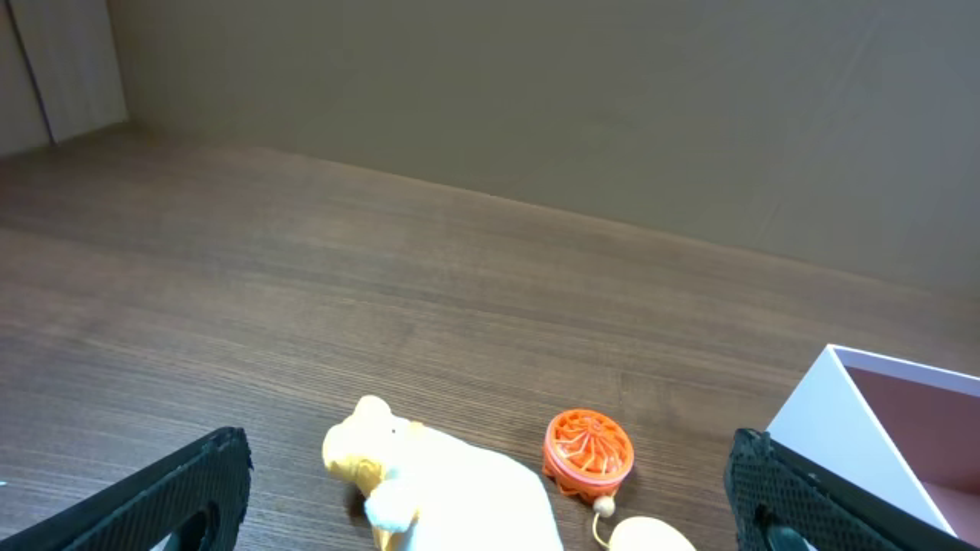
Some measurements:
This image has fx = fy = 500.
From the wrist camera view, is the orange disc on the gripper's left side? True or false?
false
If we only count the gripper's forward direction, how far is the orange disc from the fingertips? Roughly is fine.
around 6 inches
